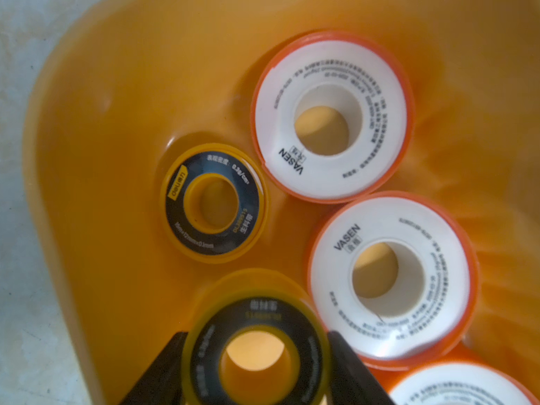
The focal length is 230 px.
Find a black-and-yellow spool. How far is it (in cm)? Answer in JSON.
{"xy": [256, 300], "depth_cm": 7.3}
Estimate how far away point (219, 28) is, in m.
0.097
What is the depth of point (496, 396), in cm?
9.6
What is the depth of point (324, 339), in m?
0.075
